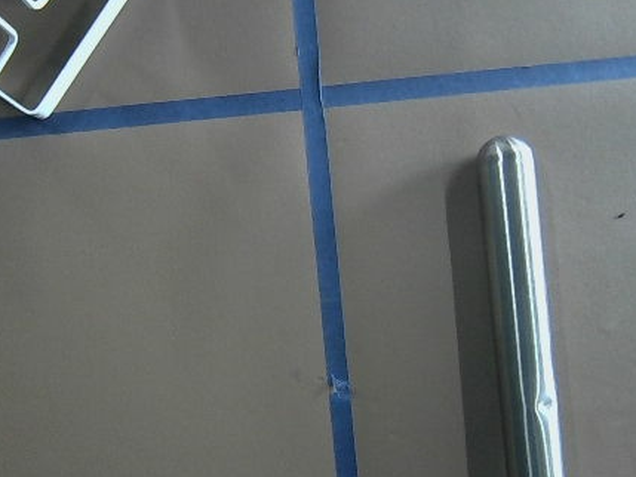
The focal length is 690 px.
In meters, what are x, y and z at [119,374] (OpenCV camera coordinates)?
(-0.092, 0.063, 0.314)

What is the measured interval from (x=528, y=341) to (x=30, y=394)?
22.8 cm

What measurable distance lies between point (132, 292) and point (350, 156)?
0.119 meters

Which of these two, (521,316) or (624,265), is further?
(624,265)

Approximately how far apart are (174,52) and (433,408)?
20.3cm

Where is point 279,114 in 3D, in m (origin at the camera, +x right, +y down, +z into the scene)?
(-0.018, -0.057, 0.318)

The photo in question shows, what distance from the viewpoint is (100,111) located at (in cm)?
31.3

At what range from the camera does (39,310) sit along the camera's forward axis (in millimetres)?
312

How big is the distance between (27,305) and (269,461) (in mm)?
134

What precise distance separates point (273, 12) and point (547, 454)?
0.232 m

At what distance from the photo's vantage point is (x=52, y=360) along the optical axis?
312 mm

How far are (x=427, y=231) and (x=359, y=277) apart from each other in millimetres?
38

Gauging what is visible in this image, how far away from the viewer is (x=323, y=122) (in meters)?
0.319

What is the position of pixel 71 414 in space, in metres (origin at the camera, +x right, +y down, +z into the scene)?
(-0.115, 0.082, 0.313)

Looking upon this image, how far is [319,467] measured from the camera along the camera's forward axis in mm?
320

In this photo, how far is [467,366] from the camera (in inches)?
12.75

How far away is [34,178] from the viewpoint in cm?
31.1

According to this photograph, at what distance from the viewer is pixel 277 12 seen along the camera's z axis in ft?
1.041

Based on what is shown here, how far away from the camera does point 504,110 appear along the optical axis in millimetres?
324
